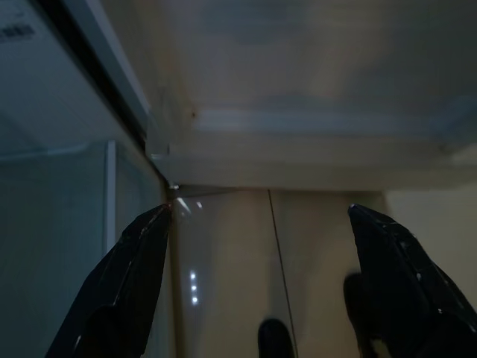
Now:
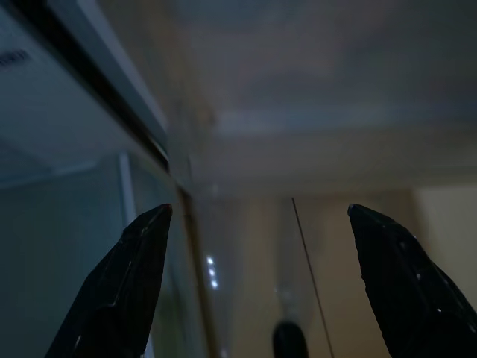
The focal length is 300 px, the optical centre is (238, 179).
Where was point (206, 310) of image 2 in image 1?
[180, 314]
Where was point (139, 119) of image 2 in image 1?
[126, 106]
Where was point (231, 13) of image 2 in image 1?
[209, 11]
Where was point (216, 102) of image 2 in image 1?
[199, 98]
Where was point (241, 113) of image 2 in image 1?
[222, 111]
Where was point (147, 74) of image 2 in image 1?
[133, 55]
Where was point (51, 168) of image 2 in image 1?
[41, 150]
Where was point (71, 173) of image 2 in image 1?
[59, 156]
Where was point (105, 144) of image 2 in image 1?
[94, 129]
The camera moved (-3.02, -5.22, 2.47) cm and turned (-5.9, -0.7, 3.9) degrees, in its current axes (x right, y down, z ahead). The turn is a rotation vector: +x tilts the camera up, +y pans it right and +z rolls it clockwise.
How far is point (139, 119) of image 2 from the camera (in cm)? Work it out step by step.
Match in image 1: (126, 106)
Lens distortion: small
With the camera's turn undone = (126, 106) rotated by (5.9, 0.7, -3.9) degrees = (121, 81)
Parallax in y = 81 - 119 = -38 px
Pixels from centre = 81 - 179 = -98 px
Depth = (focal length * move down - pixels from centre * move ahead) / parallax = (300 * (-5.22) - (-98) * 2.47) / (-38) = (-1566 - (-242.06)) / (-38) = -1323.94 / (-38) = 34.8 cm
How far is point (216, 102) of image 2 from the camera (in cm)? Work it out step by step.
Match in image 1: (199, 98)
Lens distortion: small
With the camera's turn undone = (199, 98) rotated by (5.9, 0.7, -3.9) degrees = (195, 67)
Parallax in y = 67 - 102 = -35 px
Pixels from centre = 67 - 179 = -112 px
Depth = (focal length * move down - pixels from centre * move ahead) / parallax = (300 * (-5.22) - (-112) * 2.47) / (-35) = (-1566 - (-276.64)) / (-35) = -1289.36 / (-35) = 36.8 cm
